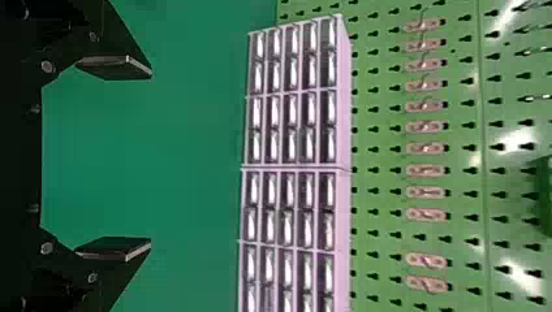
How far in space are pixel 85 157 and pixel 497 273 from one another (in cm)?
74.1

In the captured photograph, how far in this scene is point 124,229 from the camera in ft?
1.194

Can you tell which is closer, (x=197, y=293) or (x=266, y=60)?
(x=197, y=293)

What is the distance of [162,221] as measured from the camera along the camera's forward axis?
1.389 ft

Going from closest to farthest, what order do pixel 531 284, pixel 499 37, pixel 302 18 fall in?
pixel 531 284 < pixel 499 37 < pixel 302 18

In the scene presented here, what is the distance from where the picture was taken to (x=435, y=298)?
0.595 m

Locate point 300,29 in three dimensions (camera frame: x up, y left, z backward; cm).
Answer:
(28.7, -5.0, -62.1)

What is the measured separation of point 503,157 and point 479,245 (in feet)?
0.614

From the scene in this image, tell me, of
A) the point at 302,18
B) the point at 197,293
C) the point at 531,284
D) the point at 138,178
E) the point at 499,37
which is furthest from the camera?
the point at 302,18

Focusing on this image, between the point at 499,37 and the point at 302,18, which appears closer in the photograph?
the point at 499,37

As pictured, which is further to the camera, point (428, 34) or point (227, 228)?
point (428, 34)

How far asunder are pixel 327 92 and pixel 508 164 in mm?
399

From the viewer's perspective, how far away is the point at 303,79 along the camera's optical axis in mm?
609

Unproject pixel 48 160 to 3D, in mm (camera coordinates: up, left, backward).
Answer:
(-2, 234, -285)

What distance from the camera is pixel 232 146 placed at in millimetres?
605

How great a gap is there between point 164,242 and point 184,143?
0.523 ft

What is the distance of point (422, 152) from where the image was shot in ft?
2.087

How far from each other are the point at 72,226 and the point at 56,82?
15.6 cm

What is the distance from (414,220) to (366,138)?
21.7 centimetres

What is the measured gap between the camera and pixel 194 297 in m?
0.487

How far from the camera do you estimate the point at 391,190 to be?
0.659 meters

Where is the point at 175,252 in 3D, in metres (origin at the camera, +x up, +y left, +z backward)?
(-0.151, 0.163, -0.447)

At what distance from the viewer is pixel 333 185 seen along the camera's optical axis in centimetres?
55.5
